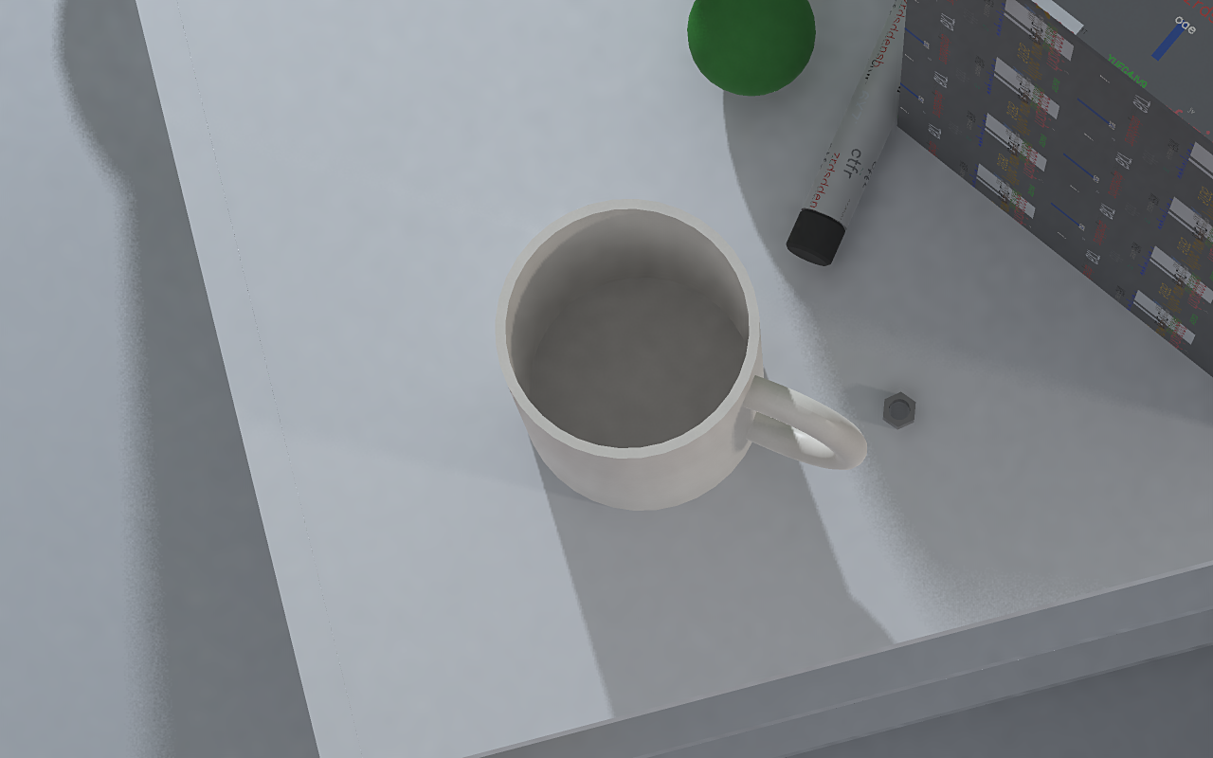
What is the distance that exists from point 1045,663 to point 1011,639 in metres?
0.138

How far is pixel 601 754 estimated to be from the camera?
4.395ft

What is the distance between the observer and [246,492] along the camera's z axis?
1.515 m

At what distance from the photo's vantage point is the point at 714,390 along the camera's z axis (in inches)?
47.92

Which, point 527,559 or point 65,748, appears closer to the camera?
point 527,559

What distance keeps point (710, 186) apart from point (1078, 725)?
34.5 centimetres

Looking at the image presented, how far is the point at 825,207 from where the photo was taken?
121.4cm

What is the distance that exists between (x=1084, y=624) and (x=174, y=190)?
417mm

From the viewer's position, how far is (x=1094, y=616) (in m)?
1.339

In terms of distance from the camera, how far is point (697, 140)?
1.236m

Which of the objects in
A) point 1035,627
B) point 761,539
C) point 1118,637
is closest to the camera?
point 761,539

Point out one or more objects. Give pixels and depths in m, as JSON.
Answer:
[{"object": "mug", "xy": [648, 359], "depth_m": 1.220}, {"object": "nut", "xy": [904, 400], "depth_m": 1.212}]

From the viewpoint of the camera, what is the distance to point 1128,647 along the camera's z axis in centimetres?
147.3

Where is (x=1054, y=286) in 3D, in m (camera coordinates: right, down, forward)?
(0.139, -0.029, 1.222)

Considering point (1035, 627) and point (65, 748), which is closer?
point (1035, 627)

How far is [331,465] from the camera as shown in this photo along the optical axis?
1223 millimetres

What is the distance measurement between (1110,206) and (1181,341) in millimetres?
93

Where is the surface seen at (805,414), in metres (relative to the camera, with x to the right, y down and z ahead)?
(0.057, 0.010, 1.132)
